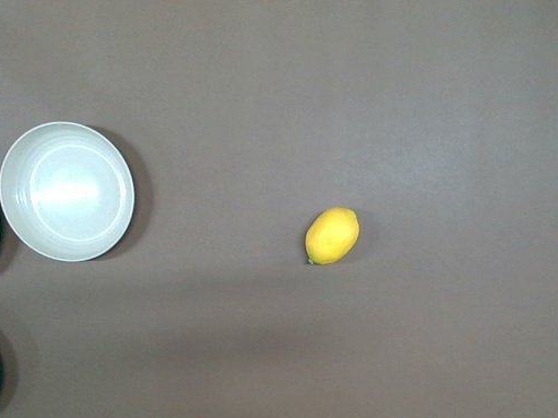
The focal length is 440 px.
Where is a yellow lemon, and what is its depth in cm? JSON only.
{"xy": [332, 235], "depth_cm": 58.6}
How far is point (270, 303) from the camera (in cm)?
66.5
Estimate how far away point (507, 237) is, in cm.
63.8
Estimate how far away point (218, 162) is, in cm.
63.7
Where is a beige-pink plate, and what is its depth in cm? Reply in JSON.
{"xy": [67, 191], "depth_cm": 64.3}
